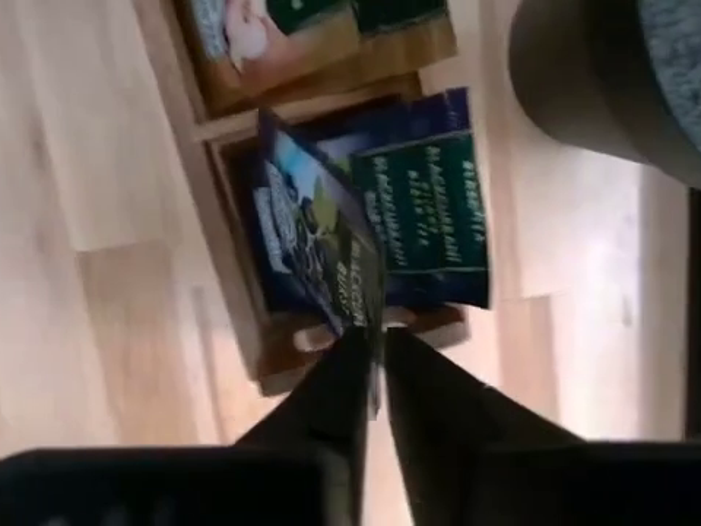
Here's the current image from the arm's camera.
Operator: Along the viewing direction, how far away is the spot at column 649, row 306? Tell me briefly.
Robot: The distance from the camera to the spot at column 649, row 306 is 234 millimetres.
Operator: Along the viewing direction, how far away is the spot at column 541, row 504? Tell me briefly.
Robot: The distance from the camera to the spot at column 541, row 504 is 42 millimetres.
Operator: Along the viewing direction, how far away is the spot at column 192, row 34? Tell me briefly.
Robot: The distance from the camera to the spot at column 192, row 34 is 157 millimetres.
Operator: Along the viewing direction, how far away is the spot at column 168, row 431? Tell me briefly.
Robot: The distance from the camera to the spot at column 168, row 431 is 210 millimetres.
